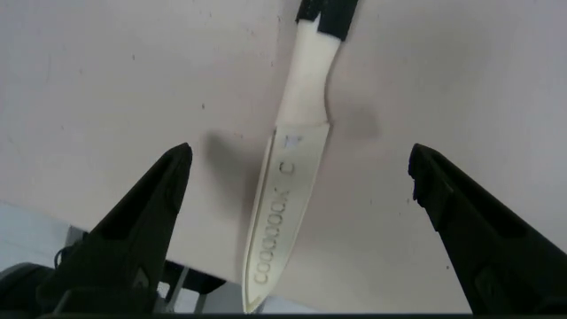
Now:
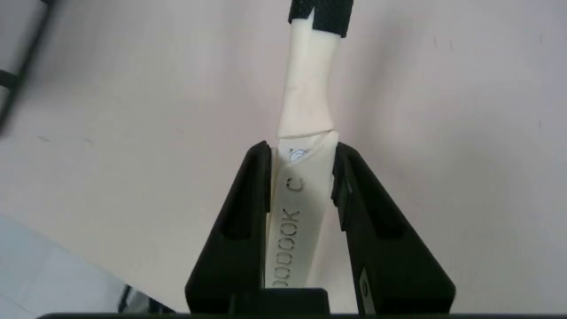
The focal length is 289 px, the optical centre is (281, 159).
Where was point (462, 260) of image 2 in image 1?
[429, 127]
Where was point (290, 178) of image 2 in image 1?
moved
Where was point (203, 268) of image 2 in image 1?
on the gripper
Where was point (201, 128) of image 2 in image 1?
out of view
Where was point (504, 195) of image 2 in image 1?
[497, 30]
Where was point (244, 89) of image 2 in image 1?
out of view
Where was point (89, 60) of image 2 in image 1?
out of view
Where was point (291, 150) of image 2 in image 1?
moved
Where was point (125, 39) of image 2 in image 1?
out of view
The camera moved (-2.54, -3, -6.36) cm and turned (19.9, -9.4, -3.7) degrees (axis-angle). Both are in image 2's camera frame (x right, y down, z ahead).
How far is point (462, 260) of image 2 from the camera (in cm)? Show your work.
Same point in image 1: (429, 127)
Lens distortion: small
Without the rotation = (429, 127) rotated by (-19.9, 9.4, 3.7) degrees = (500, 244)
Parallax in x = 500 − 462 = 38 px
Pixels from centre = 500 − 281 = 219 px
Depth = (focal length × move right − pixels from centre × move ahead) ÷ parallax = (289 × (-2.54) − 219 × (-6.36)) ÷ 38 = (-734.06 − (-1392.84)) ÷ 38 = 658.78 ÷ 38 = 17.3 cm
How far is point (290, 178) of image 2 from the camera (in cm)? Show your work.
Same point in image 1: it moved, so can't triangulate
Depth ≈ 11.1 cm
